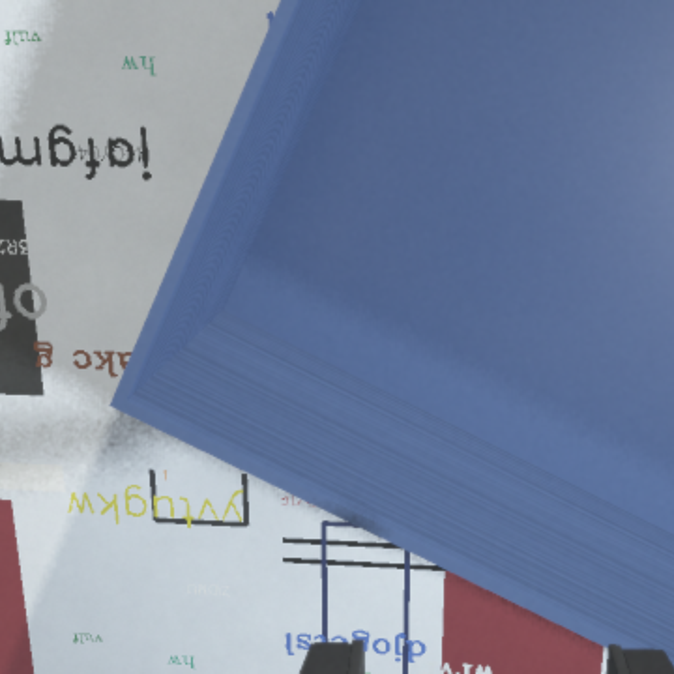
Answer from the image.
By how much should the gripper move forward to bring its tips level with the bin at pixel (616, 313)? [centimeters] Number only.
13.3
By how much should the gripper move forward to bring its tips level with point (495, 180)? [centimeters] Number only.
13.5
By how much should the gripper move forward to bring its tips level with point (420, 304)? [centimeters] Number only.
13.6
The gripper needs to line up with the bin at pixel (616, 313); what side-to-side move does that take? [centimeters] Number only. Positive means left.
-4.8
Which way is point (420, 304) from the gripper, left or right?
left
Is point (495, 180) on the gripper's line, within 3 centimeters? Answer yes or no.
no
